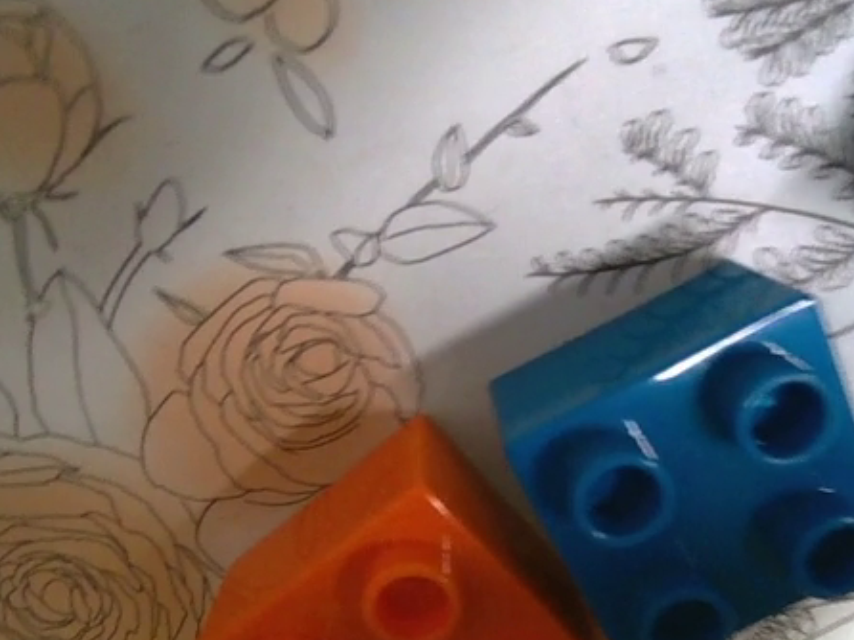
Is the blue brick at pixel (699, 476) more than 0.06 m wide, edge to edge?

No.

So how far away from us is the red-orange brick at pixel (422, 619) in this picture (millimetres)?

Approximately 72 mm.

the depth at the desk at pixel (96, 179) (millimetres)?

Roughly 76 mm from the viewpoint.

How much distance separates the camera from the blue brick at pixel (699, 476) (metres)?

0.072 m from the camera.

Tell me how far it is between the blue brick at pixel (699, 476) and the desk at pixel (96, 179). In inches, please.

Roughly 2.7 in.

